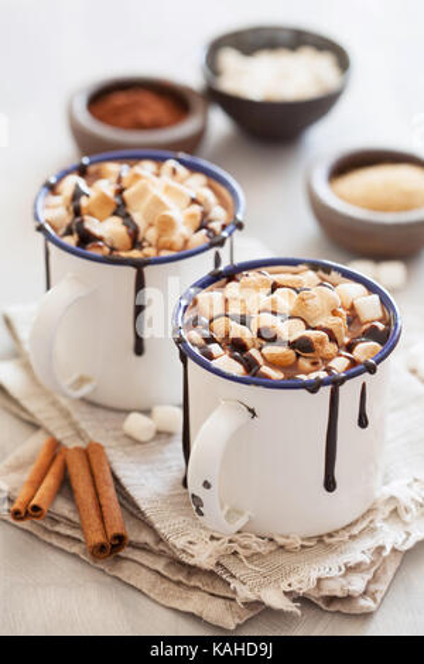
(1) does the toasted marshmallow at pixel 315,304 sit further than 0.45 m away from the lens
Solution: Yes.
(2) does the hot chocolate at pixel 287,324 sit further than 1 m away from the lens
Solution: No.
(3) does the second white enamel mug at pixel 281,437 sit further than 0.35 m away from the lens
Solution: Yes.
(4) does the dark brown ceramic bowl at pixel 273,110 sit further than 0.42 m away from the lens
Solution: Yes.
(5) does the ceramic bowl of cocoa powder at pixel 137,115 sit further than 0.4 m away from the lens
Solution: Yes.
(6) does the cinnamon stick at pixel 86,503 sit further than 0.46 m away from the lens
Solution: Yes.
